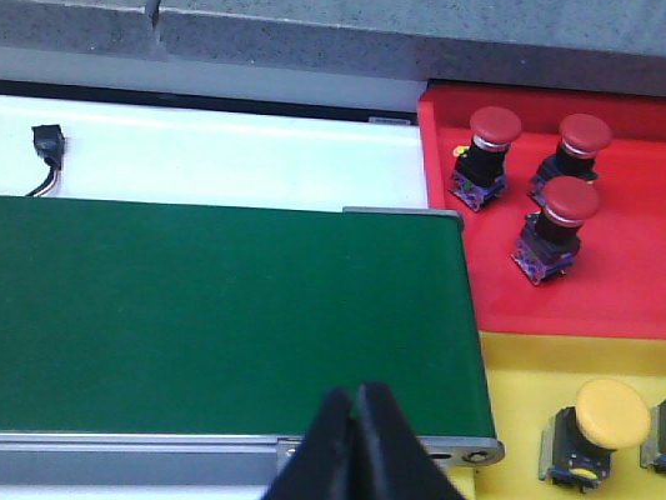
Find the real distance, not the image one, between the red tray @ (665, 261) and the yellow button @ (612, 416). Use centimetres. 21.6 centimetres
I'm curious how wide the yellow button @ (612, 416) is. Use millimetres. 37 millimetres
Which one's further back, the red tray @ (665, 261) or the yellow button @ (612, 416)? the red tray
